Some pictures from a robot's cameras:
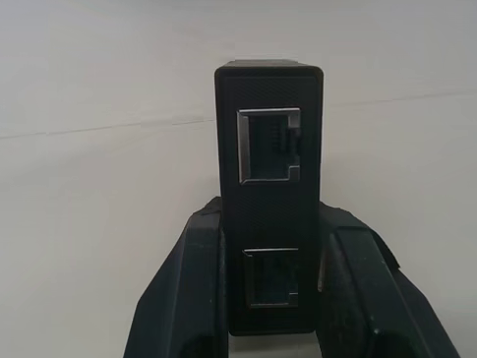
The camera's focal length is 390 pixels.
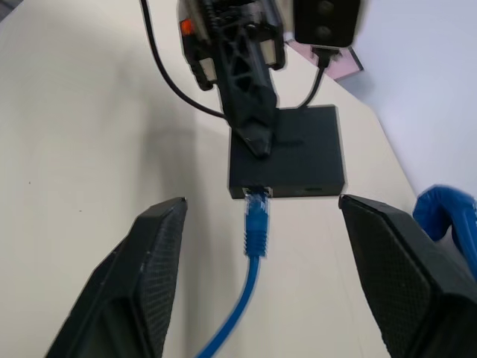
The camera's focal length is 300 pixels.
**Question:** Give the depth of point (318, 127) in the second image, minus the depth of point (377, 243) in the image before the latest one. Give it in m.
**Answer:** 0.076 metres

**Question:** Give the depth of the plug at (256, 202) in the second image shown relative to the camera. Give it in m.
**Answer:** 0.151 metres

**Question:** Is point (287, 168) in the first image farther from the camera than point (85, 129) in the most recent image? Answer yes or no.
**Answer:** No

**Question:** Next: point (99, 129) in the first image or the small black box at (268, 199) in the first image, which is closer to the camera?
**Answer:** The small black box at (268, 199) in the first image

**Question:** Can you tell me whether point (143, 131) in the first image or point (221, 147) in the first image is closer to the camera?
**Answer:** Point (221, 147) in the first image

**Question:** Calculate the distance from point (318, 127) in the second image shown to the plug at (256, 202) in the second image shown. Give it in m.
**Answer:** 0.049 metres

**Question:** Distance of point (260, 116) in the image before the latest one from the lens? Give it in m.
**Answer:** 0.077 metres

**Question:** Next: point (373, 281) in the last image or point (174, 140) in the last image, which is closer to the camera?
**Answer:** Point (373, 281) in the last image

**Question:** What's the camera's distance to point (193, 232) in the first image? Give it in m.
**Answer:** 0.078 metres

